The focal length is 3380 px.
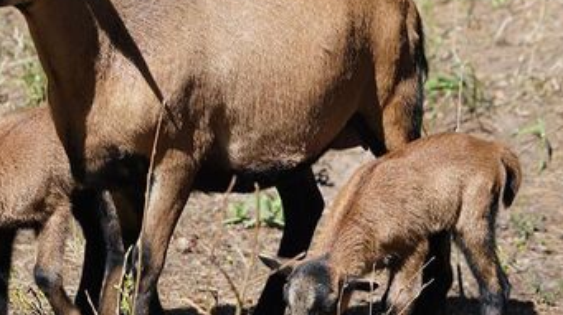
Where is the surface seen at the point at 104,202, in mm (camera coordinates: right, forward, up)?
(-841, 16069, -212)

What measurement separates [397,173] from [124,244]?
1465 mm

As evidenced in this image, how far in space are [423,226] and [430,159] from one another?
328 millimetres

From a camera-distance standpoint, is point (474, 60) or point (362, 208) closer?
point (362, 208)

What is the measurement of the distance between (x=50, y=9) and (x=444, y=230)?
7.20 feet

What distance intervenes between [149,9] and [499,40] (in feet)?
30.9

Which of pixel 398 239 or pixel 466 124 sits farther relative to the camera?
pixel 466 124

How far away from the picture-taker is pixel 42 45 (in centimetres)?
1440

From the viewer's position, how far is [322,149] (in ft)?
52.6

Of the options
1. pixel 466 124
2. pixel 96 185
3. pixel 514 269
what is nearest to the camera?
pixel 96 185

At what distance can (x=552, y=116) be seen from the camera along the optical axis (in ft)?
72.1

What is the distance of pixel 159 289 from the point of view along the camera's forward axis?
58.7 feet

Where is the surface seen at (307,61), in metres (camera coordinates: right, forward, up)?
(0.12, 15.49, 0.44)

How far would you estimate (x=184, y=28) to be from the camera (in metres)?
14.8

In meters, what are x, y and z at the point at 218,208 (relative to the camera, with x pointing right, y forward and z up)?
(-0.38, 20.29, -0.31)

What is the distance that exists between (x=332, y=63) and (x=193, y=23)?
1000 mm

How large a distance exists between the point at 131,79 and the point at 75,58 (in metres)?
0.26

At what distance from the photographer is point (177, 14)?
14.8 metres

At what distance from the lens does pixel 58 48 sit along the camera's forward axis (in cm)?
1432

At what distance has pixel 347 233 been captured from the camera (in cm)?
1471

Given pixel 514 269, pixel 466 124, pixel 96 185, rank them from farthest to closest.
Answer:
pixel 466 124 > pixel 514 269 > pixel 96 185

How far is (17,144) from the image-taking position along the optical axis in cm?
1619

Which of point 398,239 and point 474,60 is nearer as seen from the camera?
point 398,239
